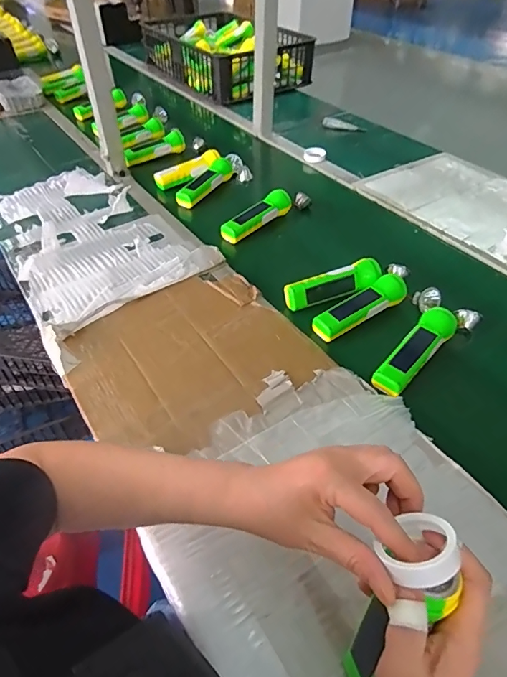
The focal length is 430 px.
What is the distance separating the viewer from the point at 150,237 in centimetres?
84.0

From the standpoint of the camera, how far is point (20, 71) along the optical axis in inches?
52.19

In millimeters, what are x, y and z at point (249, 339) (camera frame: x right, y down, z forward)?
(-7, 4, 659)

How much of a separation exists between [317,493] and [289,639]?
19.0 cm

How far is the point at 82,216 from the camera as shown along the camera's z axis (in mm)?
887

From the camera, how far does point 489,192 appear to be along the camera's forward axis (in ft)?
3.005

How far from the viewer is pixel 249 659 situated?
0.369 m

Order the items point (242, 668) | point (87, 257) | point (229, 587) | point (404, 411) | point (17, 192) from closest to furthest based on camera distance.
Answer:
point (242, 668) → point (229, 587) → point (404, 411) → point (87, 257) → point (17, 192)

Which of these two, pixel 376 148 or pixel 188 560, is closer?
pixel 188 560

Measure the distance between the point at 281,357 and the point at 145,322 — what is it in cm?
22.3

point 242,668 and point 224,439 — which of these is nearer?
point 242,668

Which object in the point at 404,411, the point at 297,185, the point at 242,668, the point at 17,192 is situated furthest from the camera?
the point at 297,185

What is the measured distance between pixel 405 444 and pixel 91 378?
1.392 feet

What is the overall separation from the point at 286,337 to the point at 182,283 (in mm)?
217

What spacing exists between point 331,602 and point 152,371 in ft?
1.210

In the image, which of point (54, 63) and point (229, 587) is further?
point (54, 63)

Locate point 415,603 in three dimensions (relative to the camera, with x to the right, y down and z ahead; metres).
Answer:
(0.100, 0.164, 0.263)

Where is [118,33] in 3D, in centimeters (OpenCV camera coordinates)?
(-50.5, -113.3, 166.4)

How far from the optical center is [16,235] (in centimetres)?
83.3

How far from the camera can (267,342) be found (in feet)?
2.128

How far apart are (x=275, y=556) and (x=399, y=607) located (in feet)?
0.642

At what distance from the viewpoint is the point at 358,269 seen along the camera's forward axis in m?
0.708

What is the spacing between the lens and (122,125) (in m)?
1.157
